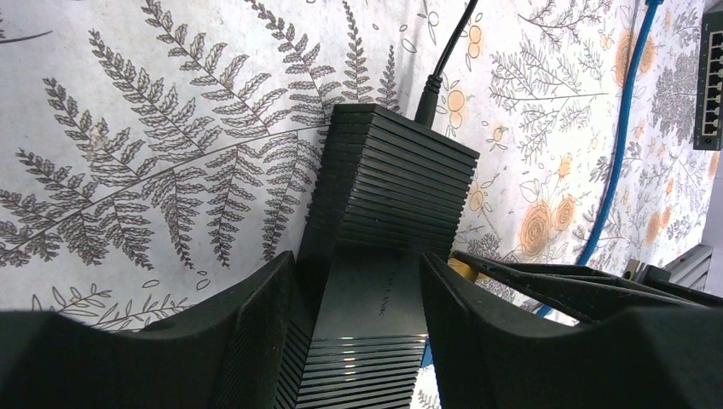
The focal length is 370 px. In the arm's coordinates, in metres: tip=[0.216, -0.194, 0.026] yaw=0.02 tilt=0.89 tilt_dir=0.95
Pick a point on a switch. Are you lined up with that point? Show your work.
Switch: at (388, 191)
Where the gripper would land, going straight down: (357, 254)
Gap right in the image ~ 0.008 m
Gap up in the image ~ 0.026 m
Image right, in the arm's axes = (cos(yaw), sin(yaw)) = (cos(0.02), sin(0.02)) = (1.000, 0.020)
Image up, in the arm's axes = (-sin(yaw), cos(yaw)) = (-0.020, 1.000)
Move = gap right * image right + gap up * image up = 0.008 * (1.000, 0.020) + 0.026 * (-0.020, 1.000) = (0.007, 0.026) m
New position = tip + move = (0.216, -0.194) + (0.007, 0.026) = (0.223, -0.168) m
Length of the move = sqrt(0.007**2 + 0.026**2) = 0.027 m
Lined up (within 0.02 m)? 0.027 >= 0.02, so no
